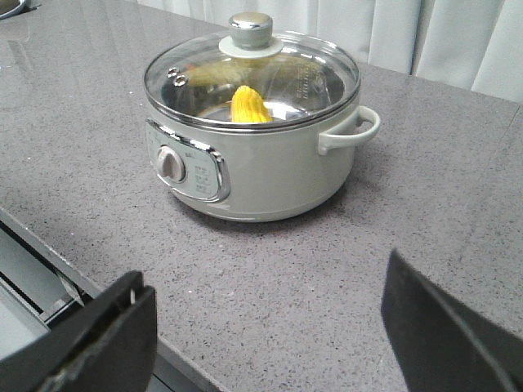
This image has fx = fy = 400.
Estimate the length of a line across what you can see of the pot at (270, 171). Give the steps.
Physical span ≈ 24.6 cm
Opposite edges: (157, 172), (357, 68)
Span in pixels = √((357 - 157)² + (172 - 68)²) = 225 px
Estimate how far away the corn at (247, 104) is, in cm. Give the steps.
Physical span ≈ 4.1 cm
Opposite edges: (231, 104), (263, 104)
Span in pixels = 263 - 231 = 32 px
Distance from the camera = focal length · physical span / span in pixels = 400 · 4.1 / 32 = 51.2 cm
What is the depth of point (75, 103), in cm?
68.9
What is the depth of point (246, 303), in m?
0.383
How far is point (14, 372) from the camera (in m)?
0.067
